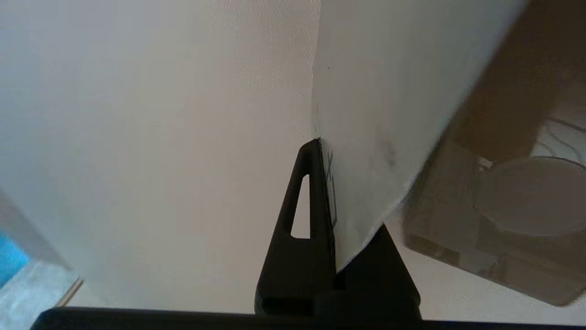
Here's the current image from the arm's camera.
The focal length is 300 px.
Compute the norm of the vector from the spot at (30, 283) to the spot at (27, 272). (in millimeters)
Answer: 62
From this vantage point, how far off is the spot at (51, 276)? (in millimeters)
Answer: 1028
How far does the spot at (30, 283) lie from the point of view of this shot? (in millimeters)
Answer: 1015
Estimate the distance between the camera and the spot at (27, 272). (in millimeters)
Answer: 1049
